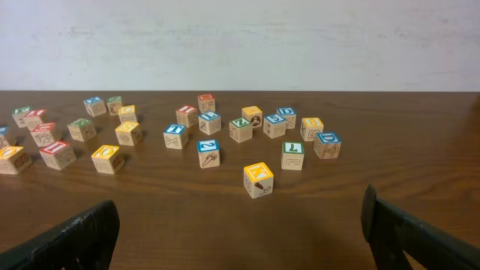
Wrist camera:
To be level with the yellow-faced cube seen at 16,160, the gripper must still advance 23.2cm.
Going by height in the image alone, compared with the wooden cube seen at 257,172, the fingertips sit lower.
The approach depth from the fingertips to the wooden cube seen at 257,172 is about 19.0cm.
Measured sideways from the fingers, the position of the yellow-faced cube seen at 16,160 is 32.8cm to the left.
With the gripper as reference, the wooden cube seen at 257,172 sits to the right.
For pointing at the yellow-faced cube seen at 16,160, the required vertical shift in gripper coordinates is down.
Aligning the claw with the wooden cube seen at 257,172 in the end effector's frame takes 2.4cm to the right and 10.2cm down.
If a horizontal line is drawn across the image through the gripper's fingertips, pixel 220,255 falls below it.
